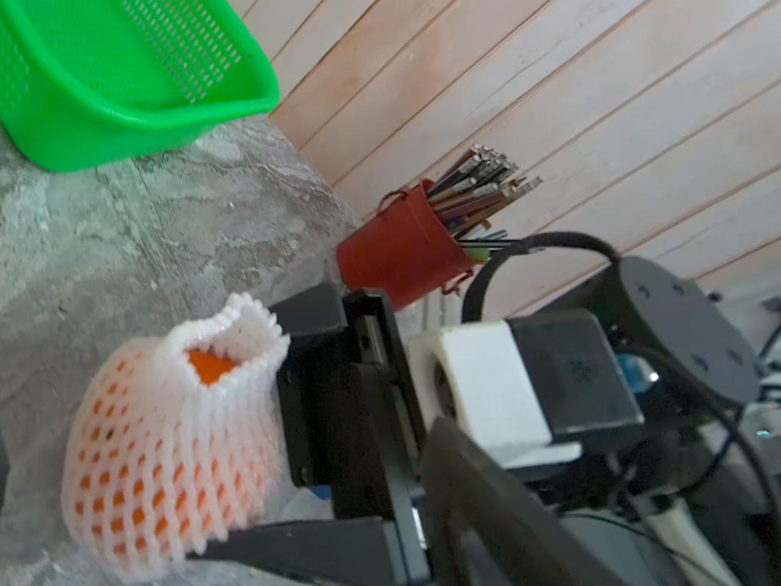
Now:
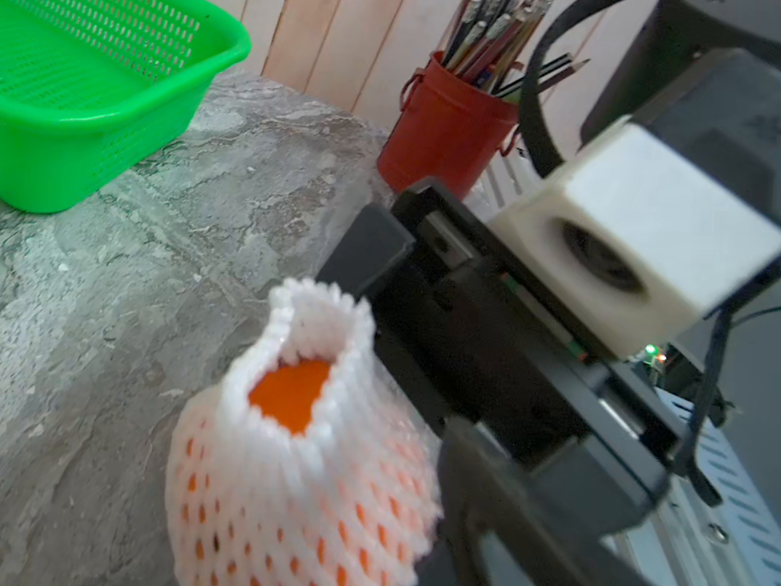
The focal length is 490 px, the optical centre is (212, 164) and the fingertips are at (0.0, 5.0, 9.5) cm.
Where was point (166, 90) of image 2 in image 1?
[193, 117]
